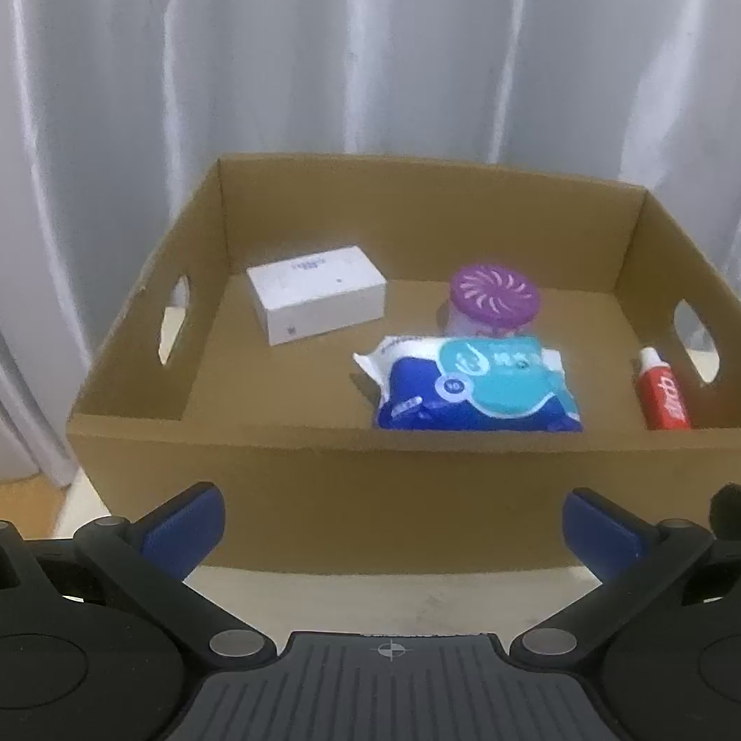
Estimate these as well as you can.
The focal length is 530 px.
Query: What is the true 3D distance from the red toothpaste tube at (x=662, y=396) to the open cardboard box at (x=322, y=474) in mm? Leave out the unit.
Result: 264
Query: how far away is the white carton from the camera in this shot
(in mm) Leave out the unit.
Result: 368
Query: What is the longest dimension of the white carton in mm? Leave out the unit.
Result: 95
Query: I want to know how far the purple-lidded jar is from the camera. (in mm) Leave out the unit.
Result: 354
